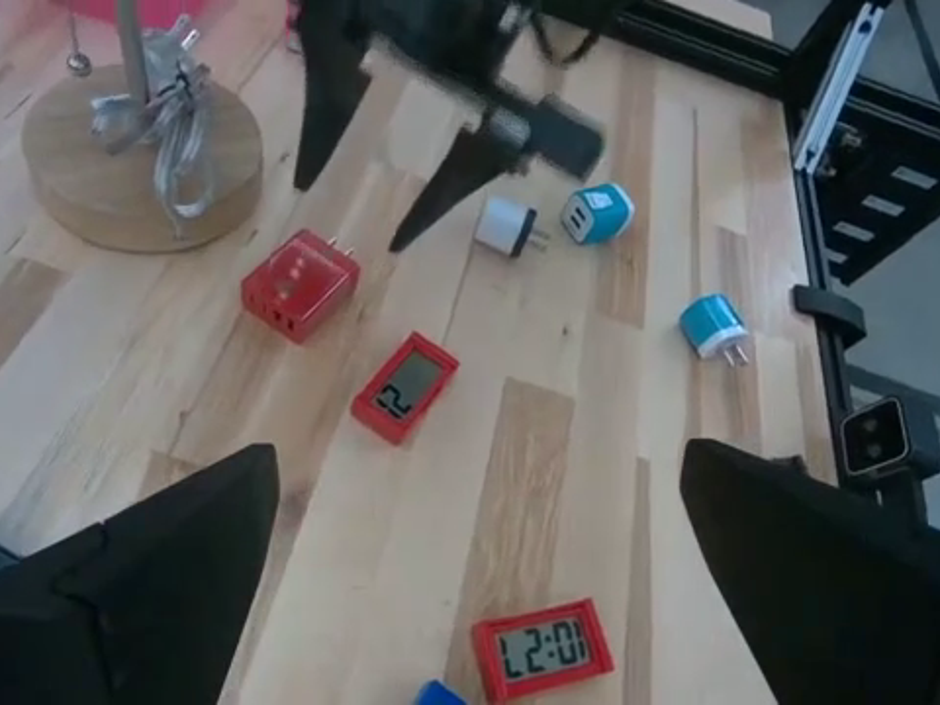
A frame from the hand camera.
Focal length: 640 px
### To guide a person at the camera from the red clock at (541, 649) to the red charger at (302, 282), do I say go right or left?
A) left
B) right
A) left

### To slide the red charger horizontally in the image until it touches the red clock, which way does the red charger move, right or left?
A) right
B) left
A) right

